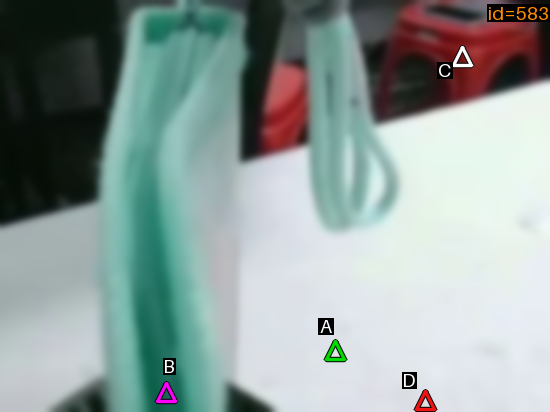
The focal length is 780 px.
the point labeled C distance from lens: 72 inches
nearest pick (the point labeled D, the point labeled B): the point labeled B
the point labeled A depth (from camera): 15 inches
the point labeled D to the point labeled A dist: 2 inches
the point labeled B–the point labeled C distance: 71 inches
